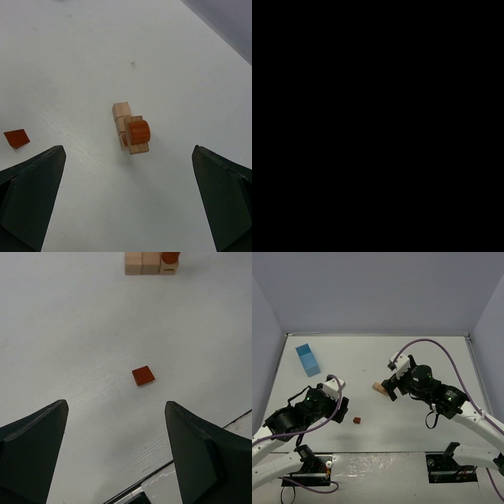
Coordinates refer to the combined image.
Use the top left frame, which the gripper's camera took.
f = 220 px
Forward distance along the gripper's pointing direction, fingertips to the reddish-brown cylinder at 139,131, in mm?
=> 119
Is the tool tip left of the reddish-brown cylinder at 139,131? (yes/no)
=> yes
